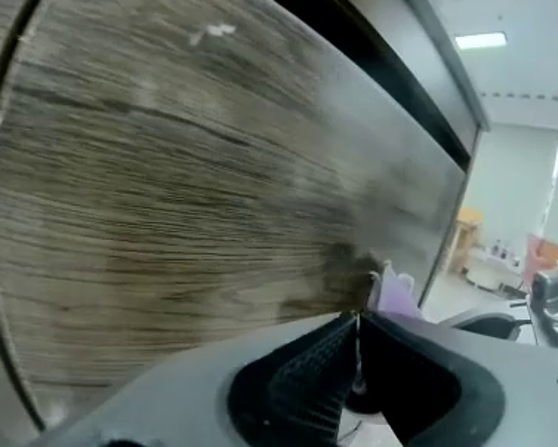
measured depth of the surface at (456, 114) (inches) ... 6.3
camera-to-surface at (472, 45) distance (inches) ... 49.8
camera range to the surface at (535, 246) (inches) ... 59.9
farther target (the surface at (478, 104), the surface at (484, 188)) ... surface at (484, 188)
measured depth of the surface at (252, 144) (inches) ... 3.9
